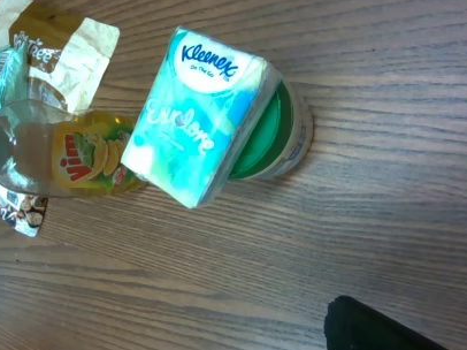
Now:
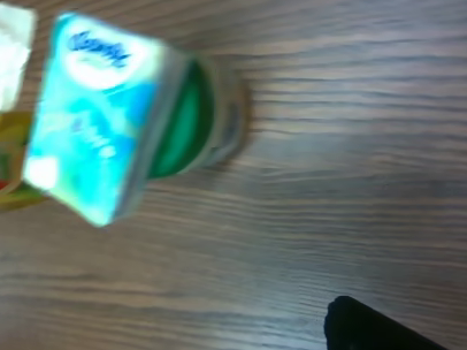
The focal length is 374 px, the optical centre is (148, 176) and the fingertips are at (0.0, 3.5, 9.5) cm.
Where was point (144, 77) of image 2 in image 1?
[246, 86]
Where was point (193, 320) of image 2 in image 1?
[235, 323]
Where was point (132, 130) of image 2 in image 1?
[230, 128]
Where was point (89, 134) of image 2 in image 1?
[192, 128]
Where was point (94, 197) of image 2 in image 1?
[186, 182]
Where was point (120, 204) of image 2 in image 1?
[206, 191]
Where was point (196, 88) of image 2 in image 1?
[279, 103]
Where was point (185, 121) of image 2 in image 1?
[268, 129]
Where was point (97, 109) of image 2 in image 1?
[201, 109]
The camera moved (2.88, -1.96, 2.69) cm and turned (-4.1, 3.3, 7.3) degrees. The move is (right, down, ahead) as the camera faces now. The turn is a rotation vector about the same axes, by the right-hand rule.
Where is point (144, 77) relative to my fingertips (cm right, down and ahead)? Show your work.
In image 1: (246, 86)
Lens distortion: small
With the camera's turn undone = (246, 86) rotated by (4.1, -3.3, -7.3) degrees = (211, 48)
Shift in x = 211 − 144 = 67 px
Pixels from centre = 211 − 148 = 63 px
Depth = (focal length × move right − pixels from centre × move ahead) / shift = (374 × 2.88 − 63 × 2.69) / 67 = (1077.12 − 169.47) / 67 = 907.65 / 67 = 13.5 cm
Right of the camera = (x − centre x) × depth / focal length = (144 − 148) × 13.5 / 374 = -0.1 cm
Down from the camera = (y − centre y) × depth / focal length = (77 − 176) × 13.5 / 374 = -3.6 cm
Offset = (right, down, depth) − fingertips = (-0.1, -3.6, 13.5) − (0.0, 3.5, 9.5) = (-0.1, -7.1, 4.0) cm
Is that point where the fingertips would close? no
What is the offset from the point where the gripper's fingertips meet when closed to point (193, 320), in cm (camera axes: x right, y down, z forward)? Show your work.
In image 1: (235, 323)
Lens distortion: small
With the camera's turn undone = (235, 323) rotated by (4.1, -3.3, -7.3) degrees = (226, 281)
Shift in y = 281 − 320 = -39 px
Pixels from centre = 281 − 176 = 105 px
Depth = (focal length × move down − pixels from centre × move ahead) / shift = (374 × (-1.96) − 105 × 2.69) / (-39) = (-733.04 − 282.45) / (-39) = -1015.49 / (-39) = 26.0 cm
Right of the camera = (x − centre x) × depth / focal length = (193 − 148) × 26.0 / 374 = 3.1 cm
Down from the camera = (y − centre y) × depth / focal length = (320 − 176) × 26.0 / 374 = 10.0 cm
Offset = (right, down, depth) − fingertips = (3.1, 10.0, 26.0) − (0.0, 3.5, 9.5) = (3.1, 6.5, 16.5) cm
Is that point where the fingertips would close? no
